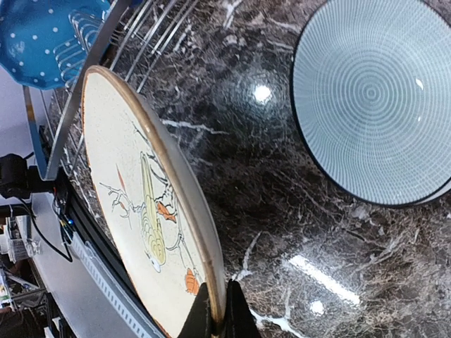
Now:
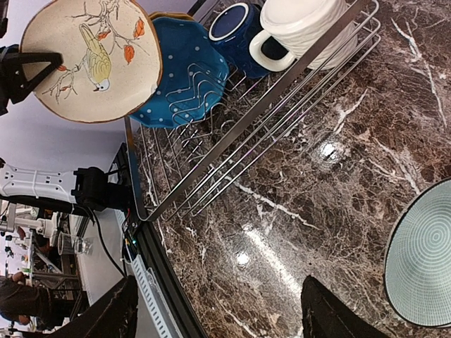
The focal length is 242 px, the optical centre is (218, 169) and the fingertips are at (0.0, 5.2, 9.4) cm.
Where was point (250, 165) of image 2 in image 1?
[146, 92]
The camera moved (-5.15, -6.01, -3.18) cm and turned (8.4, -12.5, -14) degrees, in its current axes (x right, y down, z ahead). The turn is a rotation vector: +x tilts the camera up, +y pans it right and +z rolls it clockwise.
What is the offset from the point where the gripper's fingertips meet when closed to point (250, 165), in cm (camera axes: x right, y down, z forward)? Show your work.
In image 1: (146, 92)
Lens distortion: too large to triangulate
Depth ≈ 31.3 cm
Right of the camera = (x − centre x) × depth / focal length = (250 − 218) × 31.3 / 242 = 4.1 cm
Down from the camera = (y − centre y) × depth / focal length = (165 − 169) × 31.3 / 242 = -0.5 cm
Offset = (right, down, depth) − fingertips = (4.1, -0.5, 31.3) − (0.0, 5.2, 9.4) = (4.1, -5.7, 21.9) cm
Would closing now pinch that exact spot? no
